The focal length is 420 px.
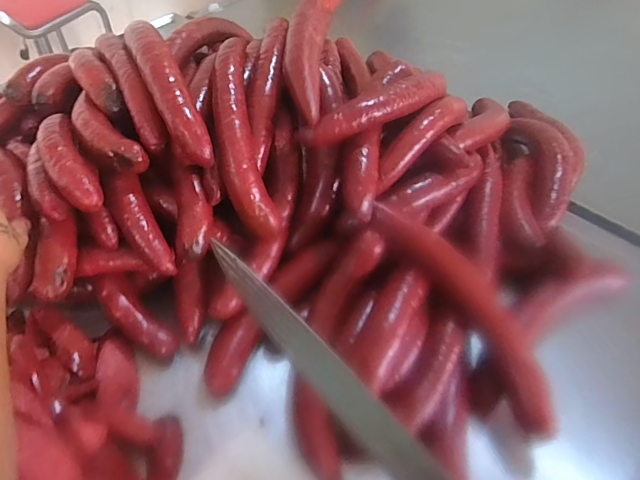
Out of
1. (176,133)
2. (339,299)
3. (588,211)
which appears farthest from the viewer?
(588,211)

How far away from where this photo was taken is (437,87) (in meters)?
0.493

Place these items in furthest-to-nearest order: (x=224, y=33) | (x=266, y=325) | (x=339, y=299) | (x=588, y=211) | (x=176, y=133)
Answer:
(x=588, y=211), (x=224, y=33), (x=339, y=299), (x=176, y=133), (x=266, y=325)

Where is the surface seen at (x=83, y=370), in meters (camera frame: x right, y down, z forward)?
(-0.248, 0.136, 0.427)

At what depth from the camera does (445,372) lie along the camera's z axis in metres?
0.463

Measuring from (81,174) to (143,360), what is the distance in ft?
0.728

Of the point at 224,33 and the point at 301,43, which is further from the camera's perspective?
the point at 224,33

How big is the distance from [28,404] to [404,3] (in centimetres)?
176.3

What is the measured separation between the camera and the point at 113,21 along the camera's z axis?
6.287 ft

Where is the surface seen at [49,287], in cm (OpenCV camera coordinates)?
(-27.7, 5.0, 40.6)

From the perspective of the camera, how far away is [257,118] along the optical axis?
0.458 meters

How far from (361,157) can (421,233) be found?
0.335 feet

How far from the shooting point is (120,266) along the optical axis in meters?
0.444

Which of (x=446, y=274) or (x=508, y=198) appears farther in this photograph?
(x=508, y=198)

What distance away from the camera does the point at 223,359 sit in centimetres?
45.1

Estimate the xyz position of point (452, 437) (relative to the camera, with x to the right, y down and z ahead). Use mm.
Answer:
(123, 187, 450)

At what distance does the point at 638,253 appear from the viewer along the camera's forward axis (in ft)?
2.161

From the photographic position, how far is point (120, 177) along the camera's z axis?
1.421 feet

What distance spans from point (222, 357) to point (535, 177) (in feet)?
1.578

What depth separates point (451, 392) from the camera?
460mm

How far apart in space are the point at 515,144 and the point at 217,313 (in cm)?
55.2

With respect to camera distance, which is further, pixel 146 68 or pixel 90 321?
pixel 90 321

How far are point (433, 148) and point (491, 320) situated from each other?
19.2 cm
